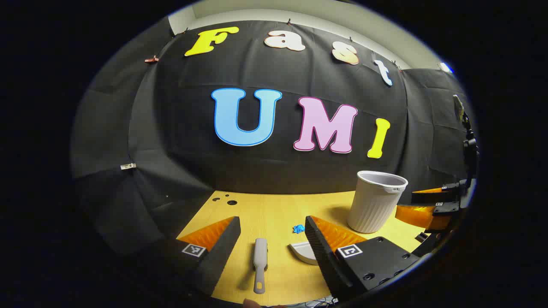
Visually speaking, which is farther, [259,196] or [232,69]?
[259,196]

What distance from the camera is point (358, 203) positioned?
1.303 feet

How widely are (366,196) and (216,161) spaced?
0.66m

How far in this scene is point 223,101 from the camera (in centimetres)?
53.4

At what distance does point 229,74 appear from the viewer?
0.49 meters

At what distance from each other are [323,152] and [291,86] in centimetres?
40.0

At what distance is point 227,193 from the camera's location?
0.70 metres

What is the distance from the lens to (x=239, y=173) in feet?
2.17

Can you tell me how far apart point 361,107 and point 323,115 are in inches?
10.11

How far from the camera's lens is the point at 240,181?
0.68 meters

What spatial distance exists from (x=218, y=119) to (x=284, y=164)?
39.3 centimetres

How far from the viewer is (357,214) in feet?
1.27

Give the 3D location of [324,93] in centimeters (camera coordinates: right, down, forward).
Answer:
(24.4, -35.1, 56.5)

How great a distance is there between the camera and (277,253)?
1.018 ft

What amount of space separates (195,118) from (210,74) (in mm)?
255

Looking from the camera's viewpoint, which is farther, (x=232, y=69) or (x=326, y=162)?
(x=326, y=162)

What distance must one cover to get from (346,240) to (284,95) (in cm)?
61.9

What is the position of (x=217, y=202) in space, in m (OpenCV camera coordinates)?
(-0.265, 0.246, 0.575)

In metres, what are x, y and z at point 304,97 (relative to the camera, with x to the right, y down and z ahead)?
(0.142, -0.314, 0.566)

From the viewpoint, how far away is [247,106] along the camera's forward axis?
556 millimetres

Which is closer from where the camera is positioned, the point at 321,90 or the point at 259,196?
the point at 321,90
